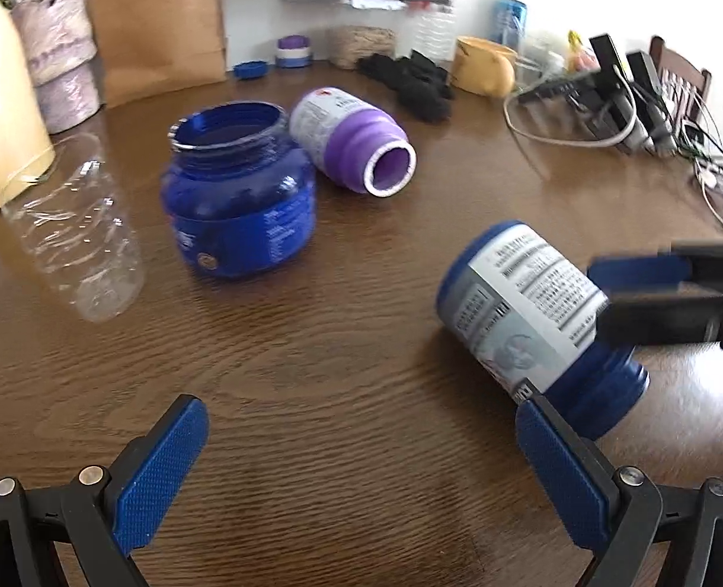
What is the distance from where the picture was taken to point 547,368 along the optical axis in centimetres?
12.3

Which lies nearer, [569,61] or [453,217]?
[453,217]

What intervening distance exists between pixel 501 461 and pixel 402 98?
1.283 feet

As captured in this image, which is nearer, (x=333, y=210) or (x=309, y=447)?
(x=309, y=447)

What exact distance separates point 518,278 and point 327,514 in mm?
121

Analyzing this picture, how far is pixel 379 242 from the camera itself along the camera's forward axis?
22.9cm

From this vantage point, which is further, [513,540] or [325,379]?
[325,379]

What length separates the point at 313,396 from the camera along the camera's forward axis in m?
0.161

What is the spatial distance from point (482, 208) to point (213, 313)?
0.202 metres

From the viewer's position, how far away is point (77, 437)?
13.1 centimetres

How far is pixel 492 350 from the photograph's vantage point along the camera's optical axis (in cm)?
14.1

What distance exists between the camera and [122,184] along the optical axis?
270mm

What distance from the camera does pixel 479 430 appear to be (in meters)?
0.153

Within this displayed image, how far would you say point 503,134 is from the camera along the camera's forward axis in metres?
0.365

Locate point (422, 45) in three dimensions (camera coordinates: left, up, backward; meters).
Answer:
(-0.114, 0.467, -0.567)

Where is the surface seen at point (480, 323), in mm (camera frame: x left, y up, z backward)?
(-48, -12, -143)

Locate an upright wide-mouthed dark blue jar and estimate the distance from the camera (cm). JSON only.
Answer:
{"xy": [239, 200], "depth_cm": 16.1}

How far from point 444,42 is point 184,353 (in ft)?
2.265

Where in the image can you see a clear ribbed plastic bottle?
(79, 241)
